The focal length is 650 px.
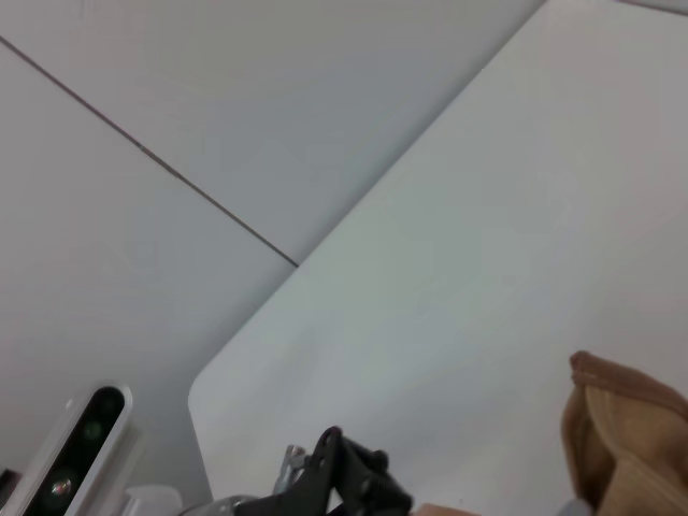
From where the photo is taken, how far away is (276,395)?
62.7 centimetres

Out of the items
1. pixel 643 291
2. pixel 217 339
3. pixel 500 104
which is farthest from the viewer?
pixel 217 339

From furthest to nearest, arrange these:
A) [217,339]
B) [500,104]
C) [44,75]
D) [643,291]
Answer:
1. [217,339]
2. [500,104]
3. [44,75]
4. [643,291]

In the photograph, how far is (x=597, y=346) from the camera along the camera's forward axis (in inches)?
17.21

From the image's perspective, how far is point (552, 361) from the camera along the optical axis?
1.485ft

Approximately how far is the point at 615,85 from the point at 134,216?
0.458 metres

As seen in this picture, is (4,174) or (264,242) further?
(264,242)

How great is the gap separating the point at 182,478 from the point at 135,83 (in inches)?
19.98

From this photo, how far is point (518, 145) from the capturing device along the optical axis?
59.5cm

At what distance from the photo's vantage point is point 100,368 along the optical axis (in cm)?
71.3

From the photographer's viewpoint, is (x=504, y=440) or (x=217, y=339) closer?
(x=504, y=440)

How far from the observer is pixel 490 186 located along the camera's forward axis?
59.0cm

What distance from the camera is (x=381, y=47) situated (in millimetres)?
655

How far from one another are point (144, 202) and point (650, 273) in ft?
1.493

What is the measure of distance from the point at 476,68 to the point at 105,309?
1.539ft

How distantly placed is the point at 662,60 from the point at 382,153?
28.6 centimetres

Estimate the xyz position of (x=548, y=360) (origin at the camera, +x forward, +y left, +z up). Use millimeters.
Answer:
(455, -137, -70)

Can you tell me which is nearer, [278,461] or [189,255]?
[278,461]

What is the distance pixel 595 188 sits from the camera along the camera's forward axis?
0.511 m

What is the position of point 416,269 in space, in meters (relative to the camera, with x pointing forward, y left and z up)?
(0.595, -0.060, -0.009)

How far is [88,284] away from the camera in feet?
2.166

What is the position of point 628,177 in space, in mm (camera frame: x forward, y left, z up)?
(497, -210, 62)

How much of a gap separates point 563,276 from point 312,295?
27.9 centimetres
